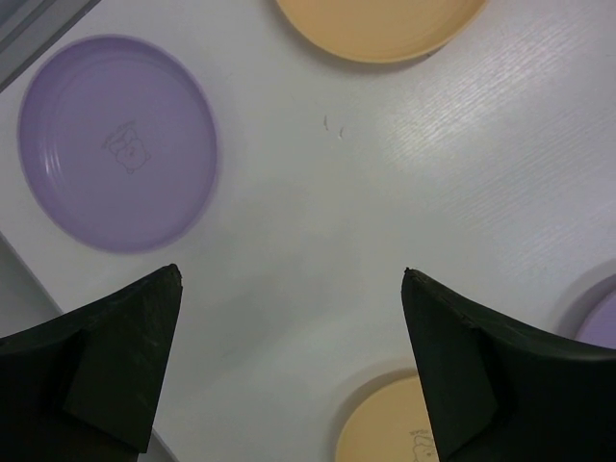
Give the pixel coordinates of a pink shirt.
I don't see the pink shirt anywhere in the frame.
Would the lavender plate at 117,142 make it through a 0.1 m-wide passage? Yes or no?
no
